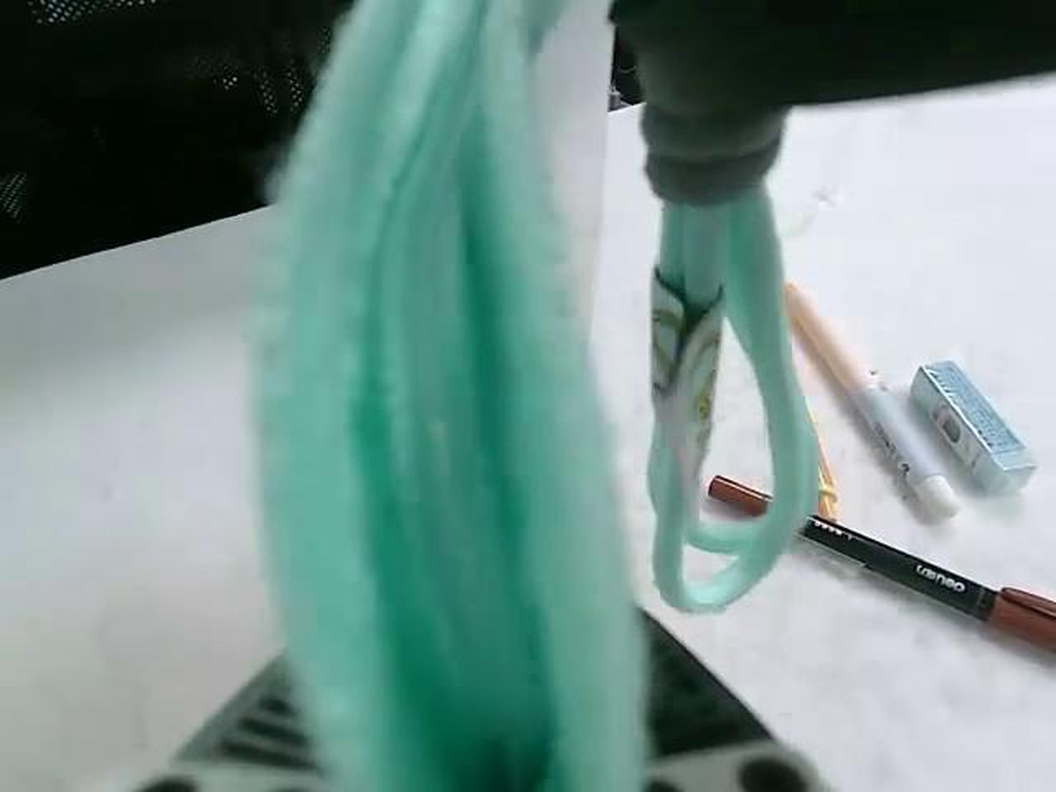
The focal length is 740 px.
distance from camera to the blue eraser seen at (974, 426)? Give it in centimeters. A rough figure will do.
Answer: Roughly 29 centimeters from the viewpoint.
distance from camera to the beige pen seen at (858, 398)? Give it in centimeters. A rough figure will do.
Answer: Roughly 32 centimeters from the viewpoint.
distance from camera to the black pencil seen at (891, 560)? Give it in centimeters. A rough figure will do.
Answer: Roughly 26 centimeters from the viewpoint.
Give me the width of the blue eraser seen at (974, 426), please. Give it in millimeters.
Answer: Just about 22 millimeters.
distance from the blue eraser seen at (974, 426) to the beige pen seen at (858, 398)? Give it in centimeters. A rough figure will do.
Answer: Around 4 centimeters.
